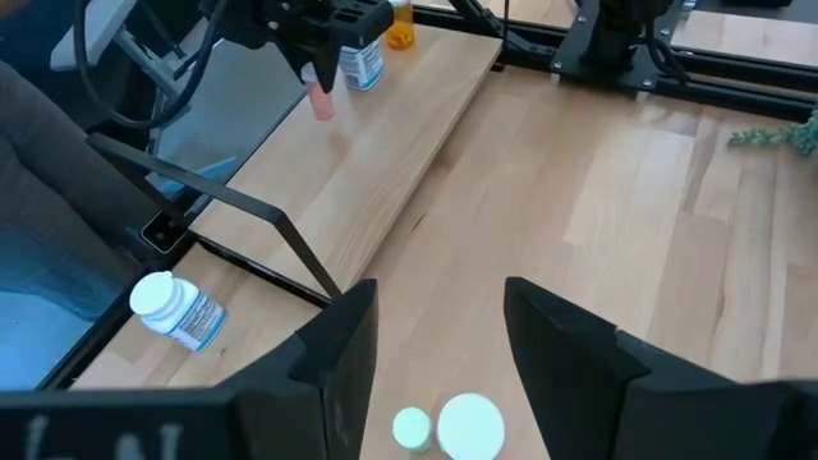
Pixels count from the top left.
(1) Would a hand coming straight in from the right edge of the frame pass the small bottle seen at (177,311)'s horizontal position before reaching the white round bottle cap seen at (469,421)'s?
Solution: no
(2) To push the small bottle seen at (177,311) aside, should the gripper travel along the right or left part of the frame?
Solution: left
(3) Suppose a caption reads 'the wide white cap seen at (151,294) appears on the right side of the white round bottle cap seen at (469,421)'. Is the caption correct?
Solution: no
